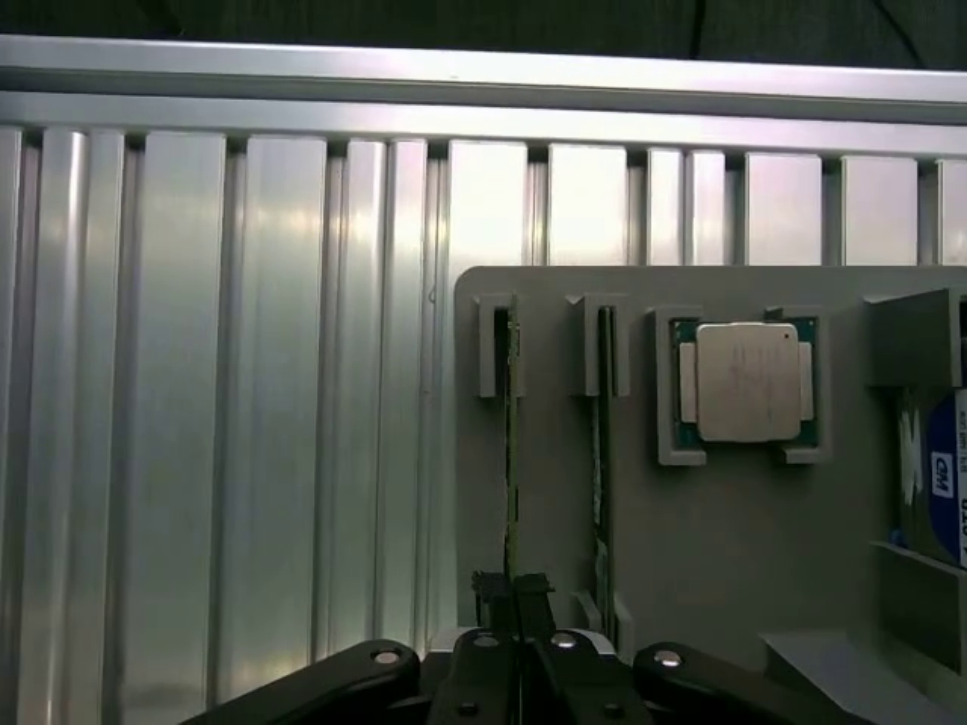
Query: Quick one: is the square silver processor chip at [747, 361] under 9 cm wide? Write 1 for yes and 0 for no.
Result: 1
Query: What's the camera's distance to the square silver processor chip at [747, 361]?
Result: 21.4 cm.
